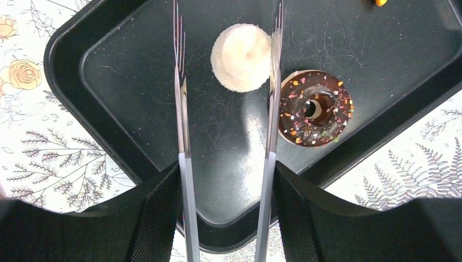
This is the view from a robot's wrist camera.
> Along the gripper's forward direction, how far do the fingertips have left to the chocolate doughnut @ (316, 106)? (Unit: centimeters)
7.3 centimeters.
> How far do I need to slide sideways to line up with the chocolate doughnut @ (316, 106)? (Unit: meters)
Best guess: 0.079 meters to the right.
